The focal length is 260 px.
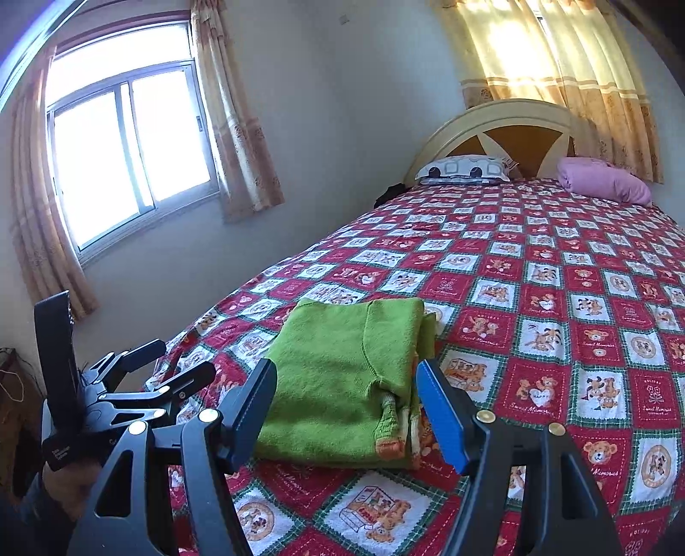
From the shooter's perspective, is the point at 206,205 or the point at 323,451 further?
the point at 206,205

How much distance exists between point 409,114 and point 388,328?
1.93 m

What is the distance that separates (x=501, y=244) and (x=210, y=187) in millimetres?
1546

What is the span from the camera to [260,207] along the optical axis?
1414 millimetres

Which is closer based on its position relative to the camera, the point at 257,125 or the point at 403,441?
the point at 403,441

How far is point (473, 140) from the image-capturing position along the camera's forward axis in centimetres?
141.4

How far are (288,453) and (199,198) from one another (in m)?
1.55

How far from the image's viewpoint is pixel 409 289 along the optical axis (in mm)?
518

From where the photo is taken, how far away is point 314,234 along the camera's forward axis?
6.194 ft

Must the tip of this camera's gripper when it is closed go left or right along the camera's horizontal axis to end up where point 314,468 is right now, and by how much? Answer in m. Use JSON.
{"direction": "left", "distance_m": 0.035}

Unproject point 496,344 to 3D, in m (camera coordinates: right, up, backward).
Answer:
(0.218, -0.071, -0.333)

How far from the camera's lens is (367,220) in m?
1.07

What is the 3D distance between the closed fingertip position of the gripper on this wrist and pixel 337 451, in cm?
14.7

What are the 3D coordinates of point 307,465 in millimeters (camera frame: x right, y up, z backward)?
(-41, -183, -239)

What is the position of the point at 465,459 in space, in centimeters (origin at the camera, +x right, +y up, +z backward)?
(3.8, -5.1, -6.5)

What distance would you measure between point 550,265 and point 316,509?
60.7cm

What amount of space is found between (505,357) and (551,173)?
166.4cm

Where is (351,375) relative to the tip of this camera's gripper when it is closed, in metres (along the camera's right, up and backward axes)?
(0.005, -0.057, -0.168)

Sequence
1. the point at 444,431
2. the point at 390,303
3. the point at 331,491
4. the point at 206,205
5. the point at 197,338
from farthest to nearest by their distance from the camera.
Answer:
1. the point at 206,205
2. the point at 197,338
3. the point at 390,303
4. the point at 331,491
5. the point at 444,431

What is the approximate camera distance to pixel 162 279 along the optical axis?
1218 millimetres

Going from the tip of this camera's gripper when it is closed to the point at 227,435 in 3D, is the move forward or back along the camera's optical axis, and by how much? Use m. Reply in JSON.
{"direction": "back", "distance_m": 0.057}

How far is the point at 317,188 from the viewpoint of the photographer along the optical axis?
6.051ft

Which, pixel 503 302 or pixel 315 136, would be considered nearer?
pixel 503 302

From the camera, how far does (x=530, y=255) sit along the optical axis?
504mm

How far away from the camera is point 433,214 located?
0.94 meters

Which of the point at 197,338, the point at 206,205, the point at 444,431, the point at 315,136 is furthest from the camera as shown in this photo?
the point at 315,136

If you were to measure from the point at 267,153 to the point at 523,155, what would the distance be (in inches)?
64.87
